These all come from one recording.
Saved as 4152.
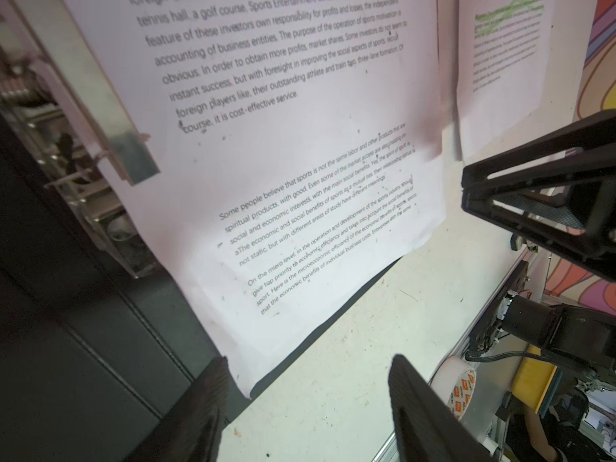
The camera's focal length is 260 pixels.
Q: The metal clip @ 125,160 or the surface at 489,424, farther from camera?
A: The surface at 489,424.
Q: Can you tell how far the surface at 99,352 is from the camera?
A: 106 mm.
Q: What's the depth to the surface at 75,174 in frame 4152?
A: 86 mm.
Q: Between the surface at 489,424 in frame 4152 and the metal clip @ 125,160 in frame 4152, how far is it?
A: 964 mm.
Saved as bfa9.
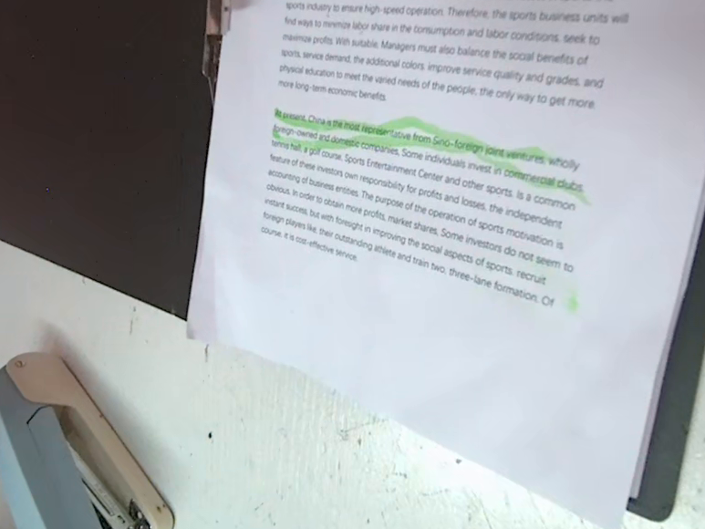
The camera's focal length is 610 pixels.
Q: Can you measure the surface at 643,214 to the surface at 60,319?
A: 380 mm.
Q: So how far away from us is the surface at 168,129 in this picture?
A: 339 mm.
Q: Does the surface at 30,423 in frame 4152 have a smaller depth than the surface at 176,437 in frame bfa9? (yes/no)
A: Yes.
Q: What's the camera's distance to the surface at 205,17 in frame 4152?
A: 97 mm.
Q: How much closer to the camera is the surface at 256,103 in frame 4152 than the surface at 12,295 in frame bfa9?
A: 351 mm.
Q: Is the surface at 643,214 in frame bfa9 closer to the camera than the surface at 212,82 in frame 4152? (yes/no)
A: No.
